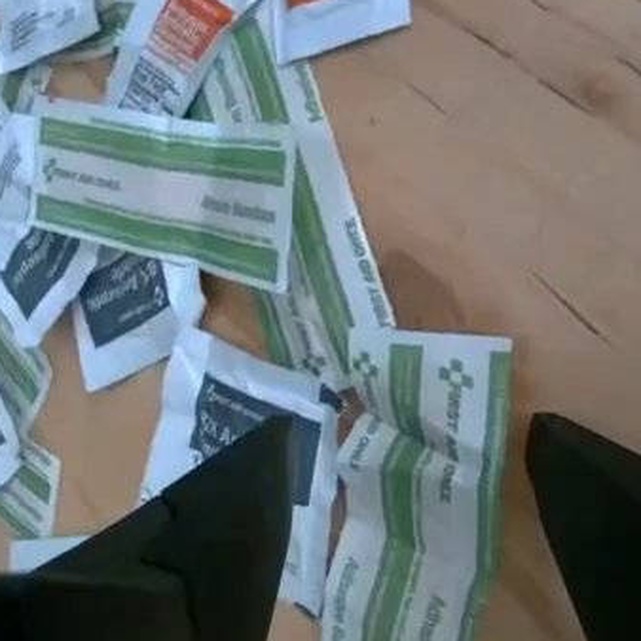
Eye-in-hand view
For the green-and-white strip packet near (421, 452) to get to the long green-and-white bandage strip near (253, 91), it must be dragged across the image to the left.
In image terms, the vertical direction the long green-and-white bandage strip near (253, 91) must move to reach the green-and-white strip packet near (421, 452) is down.
